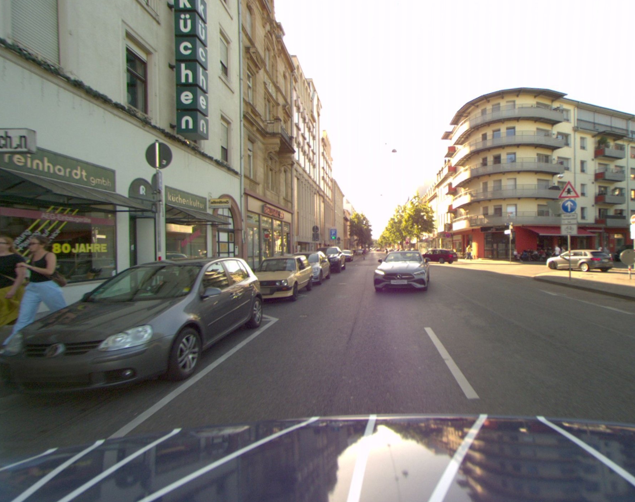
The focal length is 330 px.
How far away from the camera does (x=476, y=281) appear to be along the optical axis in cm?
1335

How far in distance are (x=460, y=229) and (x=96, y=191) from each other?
1590 inches

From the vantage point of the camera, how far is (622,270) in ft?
59.6

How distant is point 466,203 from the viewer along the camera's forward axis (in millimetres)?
37953

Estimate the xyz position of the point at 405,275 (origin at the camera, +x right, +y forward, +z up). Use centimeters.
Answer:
(316, 1114, -85)

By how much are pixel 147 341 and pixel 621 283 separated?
1524 centimetres

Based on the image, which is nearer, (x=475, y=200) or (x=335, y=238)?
(x=475, y=200)

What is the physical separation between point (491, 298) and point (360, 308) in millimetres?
4032

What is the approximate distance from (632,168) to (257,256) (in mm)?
48356

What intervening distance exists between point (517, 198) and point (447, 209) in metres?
12.9

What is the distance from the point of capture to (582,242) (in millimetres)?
34336

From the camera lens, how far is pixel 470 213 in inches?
1466

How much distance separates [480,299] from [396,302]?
2.52 meters

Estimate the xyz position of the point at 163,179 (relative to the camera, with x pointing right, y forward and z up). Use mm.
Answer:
(-4801, 11605, 2305)

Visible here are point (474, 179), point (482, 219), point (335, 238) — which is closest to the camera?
point (482, 219)

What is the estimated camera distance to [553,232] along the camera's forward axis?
2947 centimetres

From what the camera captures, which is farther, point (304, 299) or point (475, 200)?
point (475, 200)

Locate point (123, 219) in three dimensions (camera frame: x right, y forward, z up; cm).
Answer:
(-510, 995, 86)

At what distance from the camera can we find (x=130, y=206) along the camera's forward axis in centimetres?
947

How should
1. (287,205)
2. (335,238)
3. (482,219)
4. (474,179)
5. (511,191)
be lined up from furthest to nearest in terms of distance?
(335,238) → (474,179) → (482,219) → (511,191) → (287,205)

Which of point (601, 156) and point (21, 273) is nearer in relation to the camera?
point (21, 273)

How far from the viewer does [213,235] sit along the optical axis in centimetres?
1477

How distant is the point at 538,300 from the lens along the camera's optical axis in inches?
337
